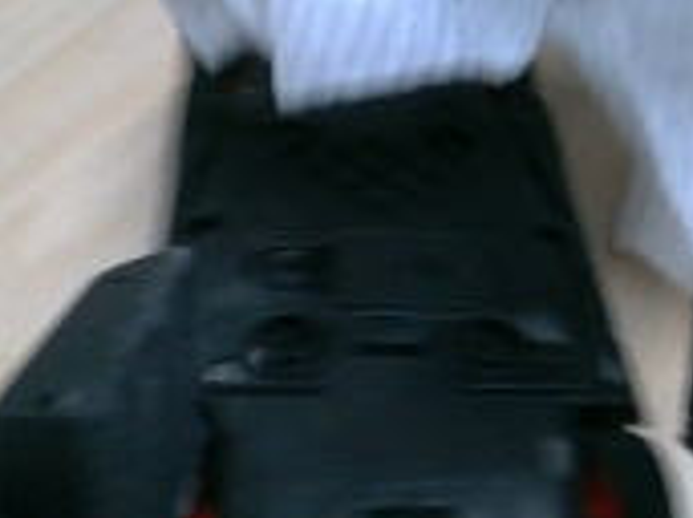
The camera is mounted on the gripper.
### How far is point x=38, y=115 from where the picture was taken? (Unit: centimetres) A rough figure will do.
Somewhere near 20 centimetres.

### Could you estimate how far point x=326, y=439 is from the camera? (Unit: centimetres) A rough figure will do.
It's 9 centimetres away.

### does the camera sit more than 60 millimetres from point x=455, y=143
yep

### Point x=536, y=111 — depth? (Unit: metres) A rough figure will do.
Maybe 0.15 metres.

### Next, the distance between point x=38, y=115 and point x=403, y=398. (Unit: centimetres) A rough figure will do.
About 14 centimetres.

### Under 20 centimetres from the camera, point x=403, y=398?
yep

